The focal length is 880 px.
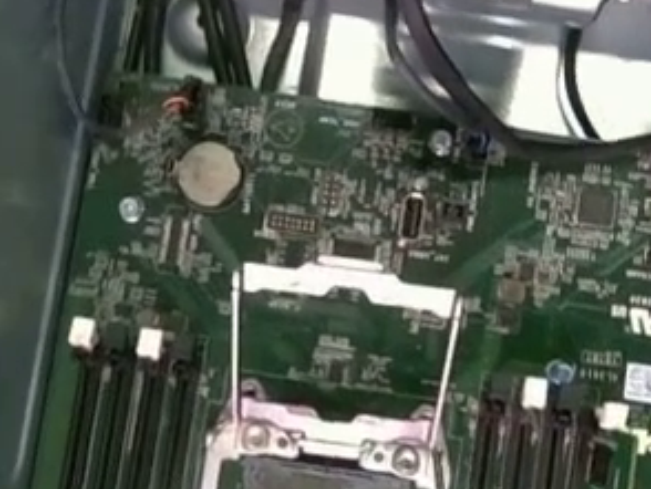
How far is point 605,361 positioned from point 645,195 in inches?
2.14

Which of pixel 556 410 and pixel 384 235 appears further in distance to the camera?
pixel 384 235

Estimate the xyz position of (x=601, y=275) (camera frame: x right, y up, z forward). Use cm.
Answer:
(8.7, -1.0, 27.4)

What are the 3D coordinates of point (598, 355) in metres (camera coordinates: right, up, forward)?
(0.086, -0.035, 0.272)

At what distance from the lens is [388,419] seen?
0.876ft

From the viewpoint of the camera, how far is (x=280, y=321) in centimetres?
27.7

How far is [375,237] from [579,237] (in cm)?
6.5

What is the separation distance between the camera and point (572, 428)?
0.854 ft

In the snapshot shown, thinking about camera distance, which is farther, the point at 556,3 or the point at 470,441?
the point at 470,441

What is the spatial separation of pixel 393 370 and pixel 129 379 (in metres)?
0.08

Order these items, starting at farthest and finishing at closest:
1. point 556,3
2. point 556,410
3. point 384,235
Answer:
1. point 384,235
2. point 556,410
3. point 556,3

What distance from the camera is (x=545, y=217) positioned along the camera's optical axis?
277 mm

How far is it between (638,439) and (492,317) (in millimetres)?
59

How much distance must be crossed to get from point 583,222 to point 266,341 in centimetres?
10.7

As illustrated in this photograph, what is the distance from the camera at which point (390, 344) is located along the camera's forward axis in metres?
0.28

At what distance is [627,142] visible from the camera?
0.885 ft

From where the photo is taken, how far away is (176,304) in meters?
0.28

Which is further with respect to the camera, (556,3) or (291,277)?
(291,277)

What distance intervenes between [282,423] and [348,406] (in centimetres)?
2.2

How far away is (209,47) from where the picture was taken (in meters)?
0.30

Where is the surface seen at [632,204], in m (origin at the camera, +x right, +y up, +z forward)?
(0.098, 0.013, 0.276)

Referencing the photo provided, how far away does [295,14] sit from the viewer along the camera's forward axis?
30.2cm

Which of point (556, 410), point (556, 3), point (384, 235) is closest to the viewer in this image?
point (556, 3)
